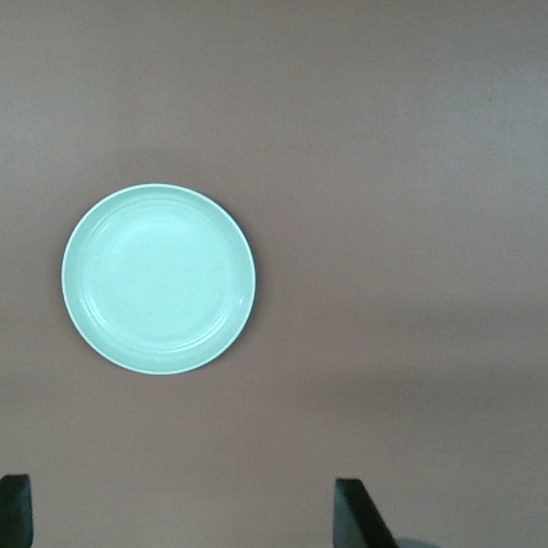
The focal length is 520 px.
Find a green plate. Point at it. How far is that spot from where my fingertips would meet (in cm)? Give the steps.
Where the fingertips would meet: pixel (187, 490), depth ≈ 16.4 cm
Green plate: pixel (160, 279), depth ≈ 54.8 cm
Ahead = object depth − fingertip depth = 54.8 − 16.4 = 38.4 cm
Right of the fingertips ≈ -5.4 cm
Down from the fingertips ≈ -8.4 cm
Distance = √(ahead² + right² + down²) = √(38.4² + (-5.4)² + (-8.4)²) = 39.7 cm
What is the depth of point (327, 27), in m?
0.503
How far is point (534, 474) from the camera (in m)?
0.587
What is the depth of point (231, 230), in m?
0.521
